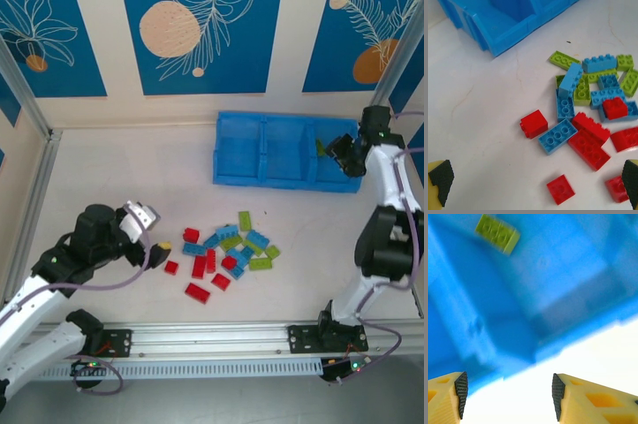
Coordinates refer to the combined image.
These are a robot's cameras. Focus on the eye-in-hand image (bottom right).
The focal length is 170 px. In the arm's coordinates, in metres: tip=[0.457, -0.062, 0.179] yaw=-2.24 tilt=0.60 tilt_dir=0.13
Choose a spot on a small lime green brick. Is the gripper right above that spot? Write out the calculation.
Small lime green brick: pixel (497, 233)
Spot straight below the gripper: (552, 343)
Gap right in the image ≈ -0.086 m
Gap up in the image ≈ 0.146 m
Image right, in the arm's axes = (cos(yaw), sin(yaw)) = (cos(-2.24), sin(-2.24)) = (-0.620, -0.784)
Image up, in the arm's axes = (-sin(yaw), cos(yaw)) = (0.784, -0.620)
Move = gap right × image right + gap up × image up = -0.086 × (-0.620, -0.784) + 0.146 × (0.784, -0.620) = (0.168, -0.023) m
Goal = tip + move = (0.457, -0.062) + (0.168, -0.023) = (0.625, -0.085) m
Distance to move = √(0.168² + (-0.023)²) = 0.170 m
Lined up (within 0.02 m)? 0.170 ≥ 0.02, so no
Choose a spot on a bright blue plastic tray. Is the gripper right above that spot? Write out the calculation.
Bright blue plastic tray: pixel (500, 301)
Spot straight below the gripper: (552, 343)
Gap right in the image ≈ -0.066 m
Gap up in the image ≈ 0.047 m
Image right, in the arm's axes = (cos(yaw), sin(yaw)) = (cos(-2.24), sin(-2.24)) = (-0.620, -0.784)
Image up, in the arm's axes = (-sin(yaw), cos(yaw)) = (0.784, -0.620)
Move = gap right × image right + gap up × image up = -0.066 × (-0.620, -0.784) + 0.047 × (0.784, -0.620) = (0.078, 0.023) m
Goal = tip + move = (0.457, -0.062) + (0.078, 0.023) = (0.535, -0.039) m
Distance to move = √(0.078² + 0.023²) = 0.081 m
Lined up (within 0.02 m)? 0.081 ≥ 0.02, so no
